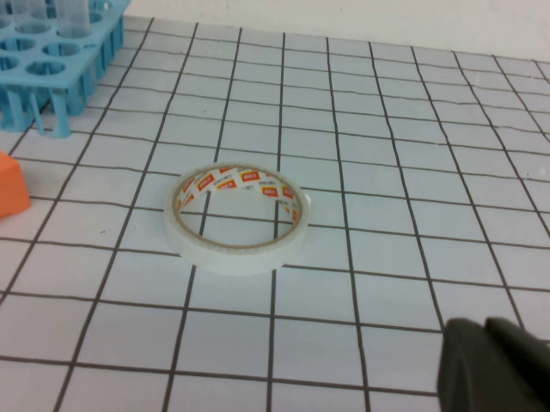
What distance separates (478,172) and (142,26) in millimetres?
359

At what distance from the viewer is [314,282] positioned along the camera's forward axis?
31.0 centimetres

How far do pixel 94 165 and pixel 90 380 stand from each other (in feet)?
0.556

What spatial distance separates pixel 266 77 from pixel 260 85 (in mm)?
17

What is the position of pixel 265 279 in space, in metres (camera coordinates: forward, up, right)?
(0.307, -0.040, -0.001)

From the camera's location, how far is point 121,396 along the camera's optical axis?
0.800 ft

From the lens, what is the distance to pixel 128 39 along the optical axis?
512mm

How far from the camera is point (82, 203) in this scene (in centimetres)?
33.7

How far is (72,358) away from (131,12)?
415 mm

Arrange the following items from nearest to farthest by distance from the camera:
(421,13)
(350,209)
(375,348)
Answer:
(375,348)
(350,209)
(421,13)

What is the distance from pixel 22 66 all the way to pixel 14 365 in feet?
0.721

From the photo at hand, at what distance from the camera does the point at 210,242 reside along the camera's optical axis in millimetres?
302

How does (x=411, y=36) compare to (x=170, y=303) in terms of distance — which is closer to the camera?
(x=170, y=303)

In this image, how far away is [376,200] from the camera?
1.229 feet

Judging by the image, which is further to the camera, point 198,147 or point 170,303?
point 198,147

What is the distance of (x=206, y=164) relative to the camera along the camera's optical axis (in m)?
0.386

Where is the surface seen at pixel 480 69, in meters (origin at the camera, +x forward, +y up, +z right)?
(0.555, 0.152, 0.225)

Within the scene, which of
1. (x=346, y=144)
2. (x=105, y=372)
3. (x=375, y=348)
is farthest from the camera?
(x=346, y=144)

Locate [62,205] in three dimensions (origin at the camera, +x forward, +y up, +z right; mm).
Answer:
(334, 4, -132)

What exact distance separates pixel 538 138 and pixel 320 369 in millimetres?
324

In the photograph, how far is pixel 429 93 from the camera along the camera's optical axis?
503 mm

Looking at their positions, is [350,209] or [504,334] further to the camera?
[350,209]

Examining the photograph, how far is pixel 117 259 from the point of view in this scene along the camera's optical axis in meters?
0.306
